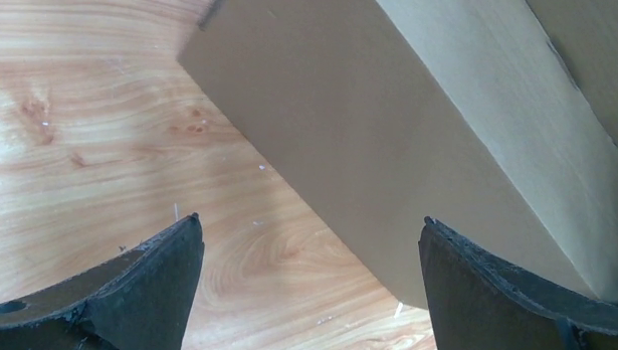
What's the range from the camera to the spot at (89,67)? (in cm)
26.1 cm.

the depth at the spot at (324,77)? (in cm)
21.3 cm.

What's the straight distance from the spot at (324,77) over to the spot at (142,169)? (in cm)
13.0 cm.

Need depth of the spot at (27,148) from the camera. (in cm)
23.7 cm.

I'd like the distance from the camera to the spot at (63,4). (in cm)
25.8 cm.

